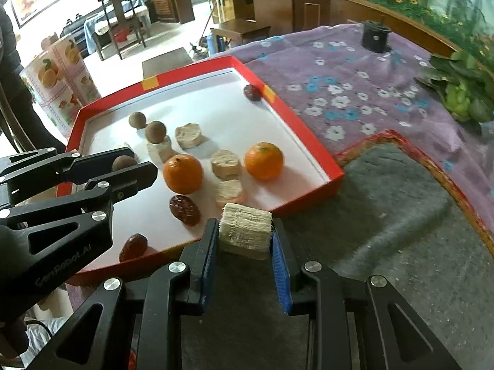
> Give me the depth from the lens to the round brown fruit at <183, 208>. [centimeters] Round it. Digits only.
17
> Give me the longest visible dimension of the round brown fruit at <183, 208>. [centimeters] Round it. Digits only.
3
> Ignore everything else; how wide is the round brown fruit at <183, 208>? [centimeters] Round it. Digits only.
2
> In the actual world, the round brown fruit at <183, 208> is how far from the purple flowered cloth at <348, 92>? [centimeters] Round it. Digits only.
28
